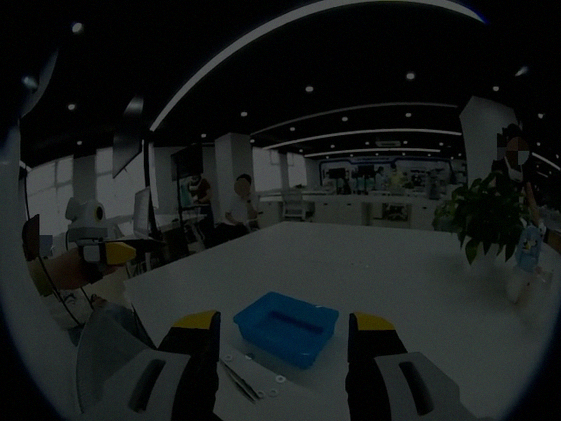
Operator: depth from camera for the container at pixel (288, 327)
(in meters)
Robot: approx. 0.33 m
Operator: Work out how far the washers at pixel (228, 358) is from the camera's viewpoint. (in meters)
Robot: approx. 0.25 m
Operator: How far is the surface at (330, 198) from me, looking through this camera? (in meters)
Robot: approx. 2.67 m
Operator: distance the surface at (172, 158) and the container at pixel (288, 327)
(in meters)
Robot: approx. 2.12 m
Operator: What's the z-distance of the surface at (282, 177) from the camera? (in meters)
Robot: approx. 5.01 m
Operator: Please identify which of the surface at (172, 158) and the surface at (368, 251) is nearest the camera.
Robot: the surface at (368, 251)
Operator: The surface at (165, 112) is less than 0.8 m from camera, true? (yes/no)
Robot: no
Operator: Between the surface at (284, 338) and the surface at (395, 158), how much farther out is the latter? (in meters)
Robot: approx. 3.87 m
